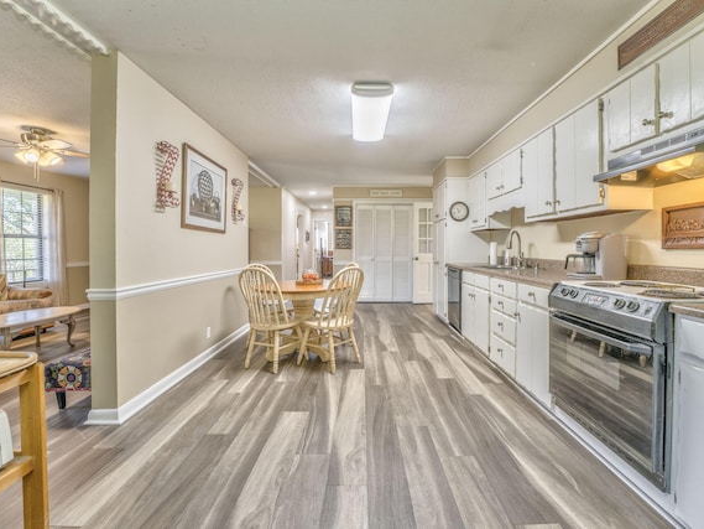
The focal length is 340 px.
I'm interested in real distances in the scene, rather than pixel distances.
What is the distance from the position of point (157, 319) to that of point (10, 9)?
201 centimetres

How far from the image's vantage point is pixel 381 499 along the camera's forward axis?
1.50m

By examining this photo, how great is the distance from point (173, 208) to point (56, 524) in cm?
218

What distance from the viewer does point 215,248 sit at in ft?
12.5

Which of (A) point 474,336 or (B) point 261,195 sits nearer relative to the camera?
(A) point 474,336

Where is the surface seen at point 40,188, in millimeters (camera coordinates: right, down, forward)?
(-4841, -1178, 5501)

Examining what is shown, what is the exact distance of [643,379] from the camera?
1.39 meters

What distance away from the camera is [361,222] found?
697cm

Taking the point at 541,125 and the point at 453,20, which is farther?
the point at 541,125

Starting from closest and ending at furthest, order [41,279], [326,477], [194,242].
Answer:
[326,477] → [194,242] → [41,279]

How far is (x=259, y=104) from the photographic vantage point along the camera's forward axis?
311 cm

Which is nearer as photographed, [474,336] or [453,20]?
[453,20]

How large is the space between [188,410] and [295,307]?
135cm

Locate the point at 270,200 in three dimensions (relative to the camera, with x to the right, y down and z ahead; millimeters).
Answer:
(-1658, -1326, 7011)

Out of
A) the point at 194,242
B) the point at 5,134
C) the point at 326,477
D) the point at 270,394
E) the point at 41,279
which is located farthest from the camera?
the point at 41,279

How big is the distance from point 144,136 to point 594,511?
345cm

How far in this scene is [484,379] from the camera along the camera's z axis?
111 inches

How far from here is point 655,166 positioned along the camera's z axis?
1720mm

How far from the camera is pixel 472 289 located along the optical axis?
365cm

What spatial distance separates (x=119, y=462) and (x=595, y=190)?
3242 millimetres

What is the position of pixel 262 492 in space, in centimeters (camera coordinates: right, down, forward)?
(-41, 106, 158)

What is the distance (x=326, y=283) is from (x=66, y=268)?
4911mm

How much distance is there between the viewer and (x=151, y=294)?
2.65 m
